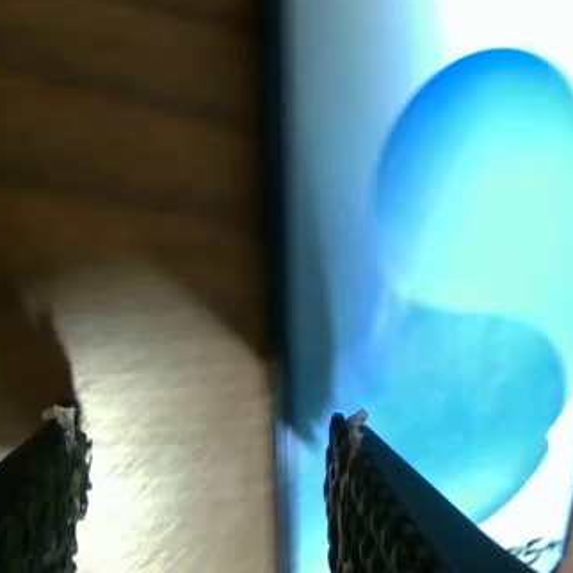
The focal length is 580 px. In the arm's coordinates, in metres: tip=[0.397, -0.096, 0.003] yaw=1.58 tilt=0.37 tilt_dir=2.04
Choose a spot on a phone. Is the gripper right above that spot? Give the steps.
Phone: pixel (474, 45)
Going straight down, the gripper lands at: (185, 420)
Offset right in the image ≈ 0.045 m
Offset up in the image ≈ 0.066 m
Image right, in the arm's axes = (cos(yaw), sin(yaw)) = (cos(1.58), sin(1.58)) = (-0.009, 1.000)
Image up, in the arm's axes = (-sin(yaw), cos(yaw)) = (-1.000, -0.009)
Move = offset right × image right + offset up × image up = 0.045 × (-0.009, 1.000) + 0.066 × (-1.000, -0.009) = (-0.066, 0.044) m
Goal = tip + move = (0.397, -0.096) + (-0.066, 0.044) = (0.331, -0.052) m
Distance to move = √((-0.066)² + 0.044²) = 0.079 m
Lined up (within 0.02 m)? 0.079 ≥ 0.02, so no
